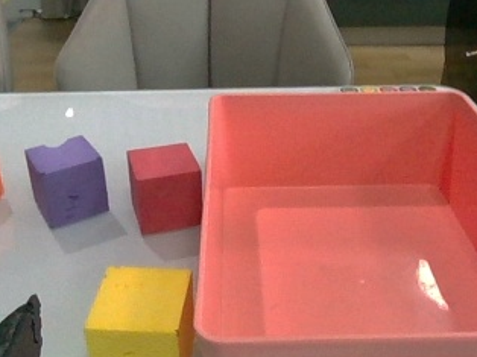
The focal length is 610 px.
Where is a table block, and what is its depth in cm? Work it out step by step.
Position in the image: (164, 172)
Opposite edges: (161, 145), (172, 230)
Apparent size = √((172 − 161)² + (230 − 145)²) = 86 px
Actual size ≈ 8.1 cm
Depth = focal length × actual size / apparent size = 610 × 8.1 / 86 = 57.5 cm
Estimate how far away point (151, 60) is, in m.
1.07
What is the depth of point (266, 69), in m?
1.05
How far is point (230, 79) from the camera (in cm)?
108.6
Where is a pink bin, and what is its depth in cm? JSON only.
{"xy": [388, 248], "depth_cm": 53.7}
